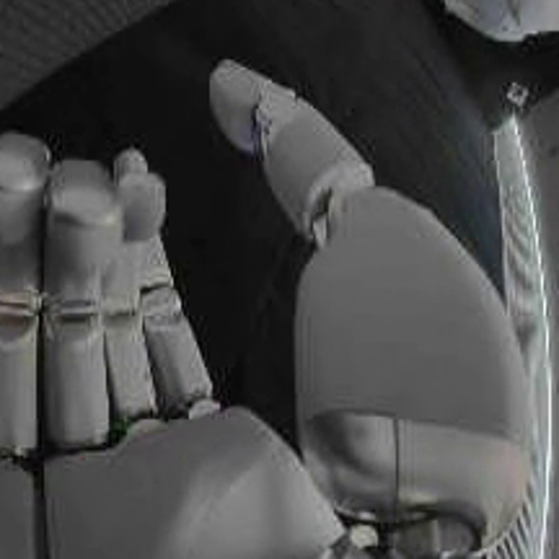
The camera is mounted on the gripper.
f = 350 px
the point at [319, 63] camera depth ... 102.6 cm.
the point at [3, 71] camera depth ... 15.1 cm.
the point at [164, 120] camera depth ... 61.7 cm.
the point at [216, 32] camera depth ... 74.5 cm.
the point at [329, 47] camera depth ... 109.5 cm.
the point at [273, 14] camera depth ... 91.1 cm.
